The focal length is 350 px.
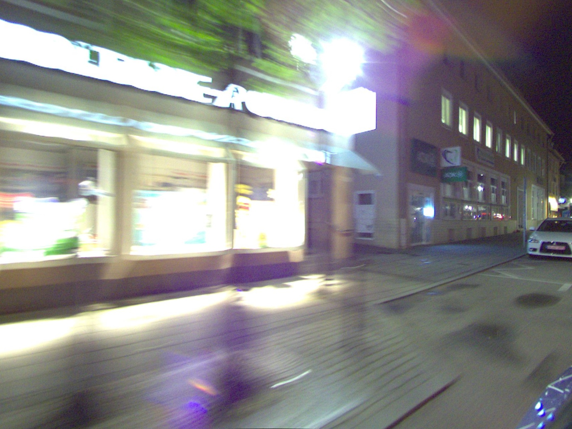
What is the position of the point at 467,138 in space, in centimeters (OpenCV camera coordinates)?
(1061, -428, 2117)

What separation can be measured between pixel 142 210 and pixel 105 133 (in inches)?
55.6

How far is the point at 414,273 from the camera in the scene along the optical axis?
8.92m

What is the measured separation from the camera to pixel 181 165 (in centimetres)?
1071

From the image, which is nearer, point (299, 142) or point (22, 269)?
point (22, 269)

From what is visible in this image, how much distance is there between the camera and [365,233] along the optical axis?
19038mm

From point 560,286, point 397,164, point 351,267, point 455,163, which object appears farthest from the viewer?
point 455,163

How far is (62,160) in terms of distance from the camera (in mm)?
9458

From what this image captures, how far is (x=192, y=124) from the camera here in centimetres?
675

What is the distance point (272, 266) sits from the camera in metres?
8.01

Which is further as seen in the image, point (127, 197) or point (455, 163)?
point (455, 163)

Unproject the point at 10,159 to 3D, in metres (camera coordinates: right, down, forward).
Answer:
(-7.08, -1.37, 8.87)

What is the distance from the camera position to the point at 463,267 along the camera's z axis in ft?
32.7

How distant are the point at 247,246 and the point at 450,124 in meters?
16.0

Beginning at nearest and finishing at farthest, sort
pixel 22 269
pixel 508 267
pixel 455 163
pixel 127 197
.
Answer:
pixel 22 269 → pixel 127 197 → pixel 508 267 → pixel 455 163

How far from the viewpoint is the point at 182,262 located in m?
6.64

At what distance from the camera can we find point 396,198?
15.0 m

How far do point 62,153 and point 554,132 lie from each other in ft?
164

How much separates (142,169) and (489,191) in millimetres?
24988

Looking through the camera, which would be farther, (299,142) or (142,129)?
(299,142)

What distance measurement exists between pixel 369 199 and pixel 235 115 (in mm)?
15977

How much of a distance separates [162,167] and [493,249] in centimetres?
1331

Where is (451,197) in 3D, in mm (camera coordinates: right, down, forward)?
(8756, -863, 19109)
